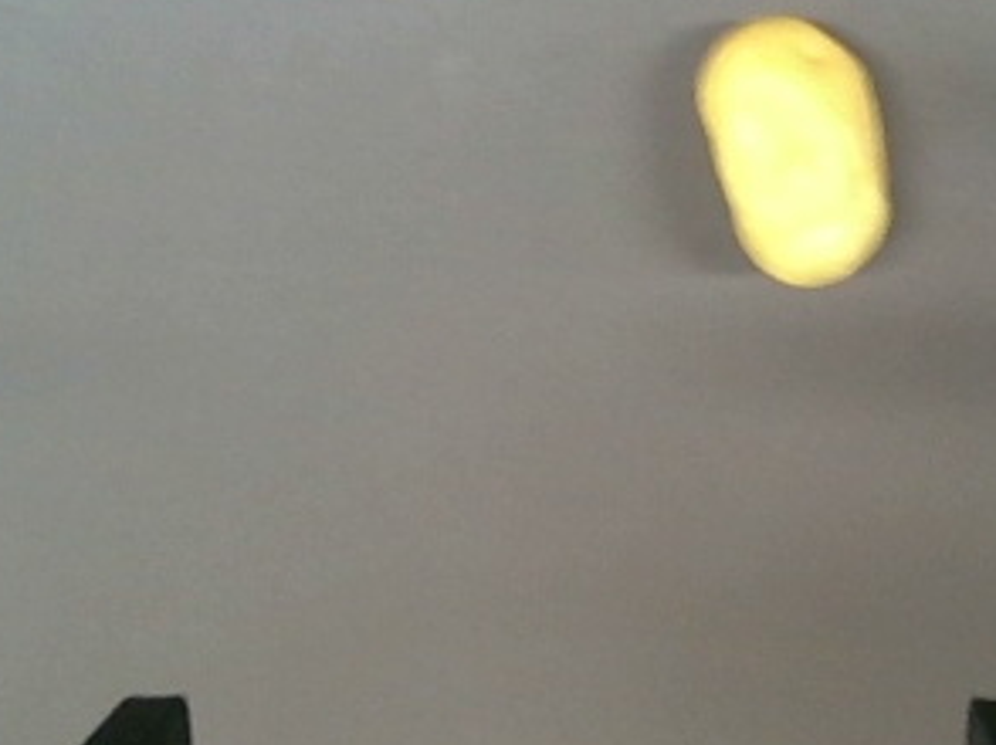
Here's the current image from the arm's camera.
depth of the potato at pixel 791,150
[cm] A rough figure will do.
Maybe 44 centimeters.
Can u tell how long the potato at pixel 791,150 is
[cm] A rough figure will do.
It comes to about 9 centimeters.
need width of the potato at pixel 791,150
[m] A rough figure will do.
Best guess: 0.06 meters.
